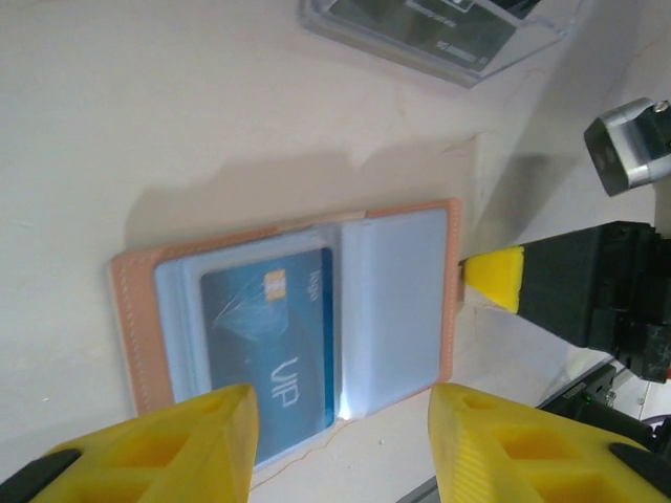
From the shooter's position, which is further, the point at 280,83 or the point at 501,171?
the point at 501,171

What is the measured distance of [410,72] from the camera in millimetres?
184

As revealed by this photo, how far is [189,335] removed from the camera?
0.452ft

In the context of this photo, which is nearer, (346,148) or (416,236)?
(346,148)

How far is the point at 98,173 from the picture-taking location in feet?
0.390

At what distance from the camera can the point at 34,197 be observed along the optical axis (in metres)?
0.111

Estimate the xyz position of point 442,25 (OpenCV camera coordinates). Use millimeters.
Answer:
(44, -93, 168)

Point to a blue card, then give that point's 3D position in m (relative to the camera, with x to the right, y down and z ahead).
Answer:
(271, 336), at (-0.024, 0.032, 0.154)

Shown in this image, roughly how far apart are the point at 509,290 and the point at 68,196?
0.197 meters

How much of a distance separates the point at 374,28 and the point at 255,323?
0.407 ft

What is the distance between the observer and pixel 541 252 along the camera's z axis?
7.92 inches

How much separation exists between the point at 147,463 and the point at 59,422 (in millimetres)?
81

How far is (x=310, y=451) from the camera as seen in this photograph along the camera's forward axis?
20.2cm

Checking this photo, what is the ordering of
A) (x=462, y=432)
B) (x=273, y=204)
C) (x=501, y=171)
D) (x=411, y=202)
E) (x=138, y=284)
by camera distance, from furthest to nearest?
(x=501, y=171) > (x=411, y=202) > (x=273, y=204) > (x=138, y=284) > (x=462, y=432)

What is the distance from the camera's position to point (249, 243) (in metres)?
0.144

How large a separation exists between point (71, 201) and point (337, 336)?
0.108m

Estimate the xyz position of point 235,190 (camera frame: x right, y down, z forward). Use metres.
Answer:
(-0.036, -0.021, 0.146)

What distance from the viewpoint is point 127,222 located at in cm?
12.7
